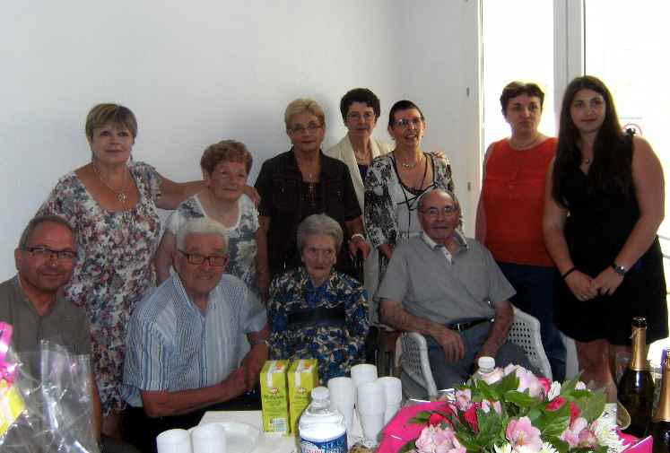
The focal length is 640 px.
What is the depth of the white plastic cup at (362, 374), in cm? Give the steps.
Edges: (351, 378), (376, 368)
Actual size: about 7.2 cm
Size in pixels = sqrt((376 - 351)^2 + (378 - 368)^2) = 27 px
Depth = focal length * actual size / size in pixels = 640 * 7.2 / 27 = 170.7 cm
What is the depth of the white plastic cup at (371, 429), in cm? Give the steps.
Edges: (372, 413), (372, 445)
Actual size: about 8.0 cm
Size in pixels = 445 - 413 = 32 px
Depth = focal length * actual size / size in pixels = 640 * 8.0 / 32 = 160.0 cm
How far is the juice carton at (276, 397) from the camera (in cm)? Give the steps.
Edges: (274, 360), (275, 434)
Actual size: about 19.5 cm
Size in pixels = sqrt((275 - 274)^2 + (434 - 360)^2) = 74 px
Depth = focal length * actual size / size in pixels = 640 * 19.5 / 74 = 168.6 cm
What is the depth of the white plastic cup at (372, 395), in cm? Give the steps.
Edges: (371, 381), (371, 415)
Actual size: about 8.4 cm
Size in pixels = 415 - 381 = 34 px
Depth = focal length * actual size / size in pixels = 640 * 8.4 / 34 = 158.1 cm
